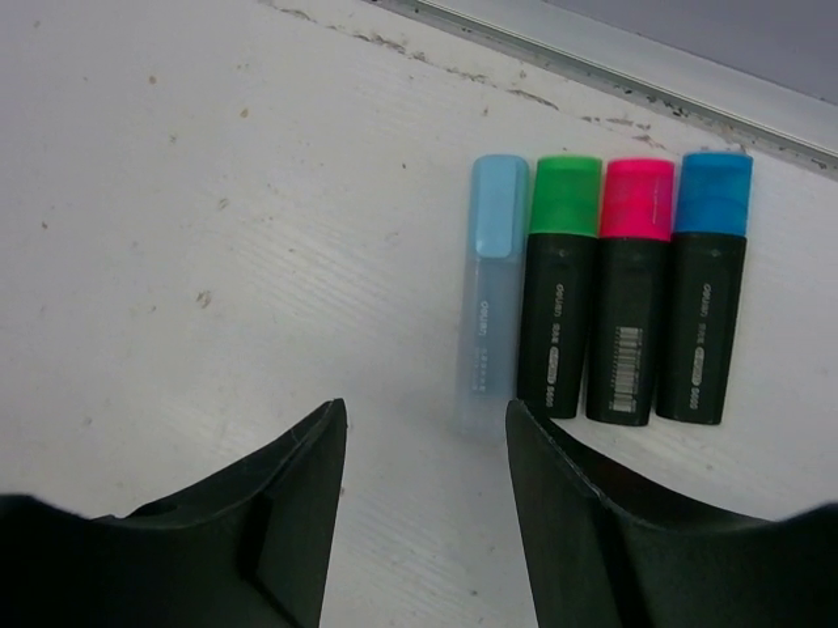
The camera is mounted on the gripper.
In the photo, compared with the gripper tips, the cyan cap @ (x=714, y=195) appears higher.
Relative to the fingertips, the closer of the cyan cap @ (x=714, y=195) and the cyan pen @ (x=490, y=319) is the cyan pen.
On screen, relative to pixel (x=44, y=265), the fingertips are lower.
